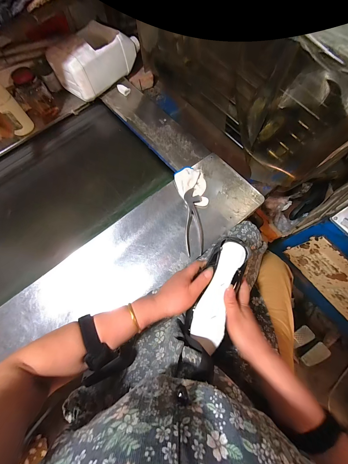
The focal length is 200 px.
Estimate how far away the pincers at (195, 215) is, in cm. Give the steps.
Edge pixels: (188, 190), (190, 256)
Actual span ≈ 18.3 cm
Apparent span = √((190 − 188)² + (256 − 190)²) = 66 px
Distance = focal length × actual span ÷ apparent span = 200 × 18.3 ÷ 66 = 55.5 cm
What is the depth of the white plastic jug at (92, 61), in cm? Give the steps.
Edge pixels: (61, 85), (135, 37)
Actual span ≈ 31.5 cm
Apparent span = √((135 − 61)² + (85 − 37)²) = 88 px
Distance = focal length × actual span ÷ apparent span = 200 × 31.5 ÷ 88 = 71.6 cm
